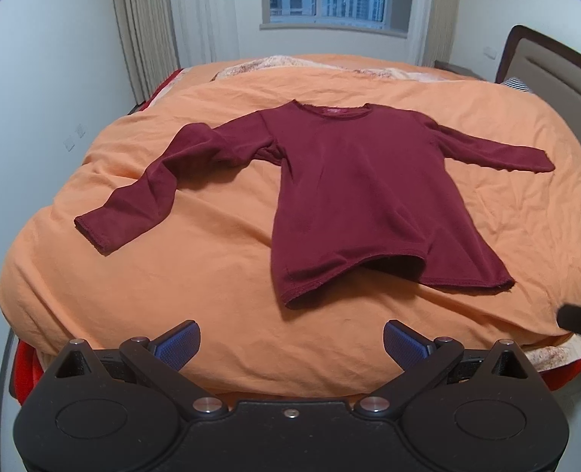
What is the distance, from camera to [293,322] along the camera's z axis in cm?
30.5

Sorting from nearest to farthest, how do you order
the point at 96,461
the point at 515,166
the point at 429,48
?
the point at 96,461
the point at 515,166
the point at 429,48

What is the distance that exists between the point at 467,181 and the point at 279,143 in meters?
0.392

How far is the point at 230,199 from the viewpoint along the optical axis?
44.3 cm

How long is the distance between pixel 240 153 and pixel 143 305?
304 mm

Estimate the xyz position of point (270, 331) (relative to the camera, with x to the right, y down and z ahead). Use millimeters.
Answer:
(-22, 103, 301)

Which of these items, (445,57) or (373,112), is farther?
(445,57)

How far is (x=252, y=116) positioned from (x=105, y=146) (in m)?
0.360

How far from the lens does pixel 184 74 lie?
1.298m

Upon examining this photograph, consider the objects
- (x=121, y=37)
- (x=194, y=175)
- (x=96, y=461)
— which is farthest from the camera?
(x=121, y=37)

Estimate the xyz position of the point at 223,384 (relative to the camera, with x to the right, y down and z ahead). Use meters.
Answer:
(-0.076, 0.166, 0.287)

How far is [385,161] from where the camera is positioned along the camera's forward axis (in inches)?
18.98

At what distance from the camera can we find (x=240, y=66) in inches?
31.95

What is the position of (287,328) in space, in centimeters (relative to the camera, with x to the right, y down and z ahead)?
(-0.3, 10.0, 30.3)

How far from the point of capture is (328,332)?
299mm

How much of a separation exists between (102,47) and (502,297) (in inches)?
109.94

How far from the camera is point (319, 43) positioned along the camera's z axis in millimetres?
2279

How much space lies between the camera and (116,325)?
0.288 metres

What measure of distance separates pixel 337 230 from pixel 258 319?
14.9 cm

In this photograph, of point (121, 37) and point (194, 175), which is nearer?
point (194, 175)

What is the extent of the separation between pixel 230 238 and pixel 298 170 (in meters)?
0.163

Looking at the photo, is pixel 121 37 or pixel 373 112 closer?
pixel 373 112

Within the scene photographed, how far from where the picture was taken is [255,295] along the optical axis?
32.6 centimetres
